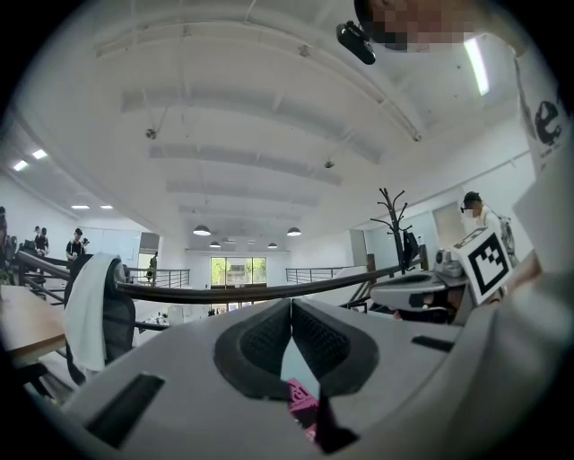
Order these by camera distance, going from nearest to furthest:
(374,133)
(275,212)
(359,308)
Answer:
(359,308) < (374,133) < (275,212)

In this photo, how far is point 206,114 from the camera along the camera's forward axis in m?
1.82

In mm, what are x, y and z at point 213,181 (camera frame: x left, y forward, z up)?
(2243, 3694, 1480)

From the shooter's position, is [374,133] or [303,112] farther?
[374,133]

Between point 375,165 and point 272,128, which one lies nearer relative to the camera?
point 272,128

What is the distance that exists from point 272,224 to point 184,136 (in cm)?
490.6

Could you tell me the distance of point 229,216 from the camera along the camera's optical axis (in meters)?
5.33

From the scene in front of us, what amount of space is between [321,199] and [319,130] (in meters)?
2.99

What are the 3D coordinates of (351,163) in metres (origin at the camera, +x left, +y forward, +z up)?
(-1.761, 3.291, 1.830)

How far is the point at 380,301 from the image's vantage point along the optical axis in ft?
0.48

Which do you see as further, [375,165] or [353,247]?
[353,247]

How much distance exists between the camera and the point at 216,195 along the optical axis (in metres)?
4.10

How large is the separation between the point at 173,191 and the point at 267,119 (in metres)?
3.99

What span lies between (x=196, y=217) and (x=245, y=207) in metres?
2.37

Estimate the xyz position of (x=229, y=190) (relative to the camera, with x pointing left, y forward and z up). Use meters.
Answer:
(1.924, 4.163, 1.305)

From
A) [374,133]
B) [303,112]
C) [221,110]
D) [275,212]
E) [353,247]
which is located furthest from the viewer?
[275,212]

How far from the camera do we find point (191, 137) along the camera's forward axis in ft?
7.37

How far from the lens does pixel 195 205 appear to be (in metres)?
4.58

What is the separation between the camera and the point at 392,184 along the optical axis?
9.018 ft

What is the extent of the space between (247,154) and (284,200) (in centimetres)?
216.5

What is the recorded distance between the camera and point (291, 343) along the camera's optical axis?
1.826 ft

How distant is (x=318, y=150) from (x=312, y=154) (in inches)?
7.47

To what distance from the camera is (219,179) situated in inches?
144.56
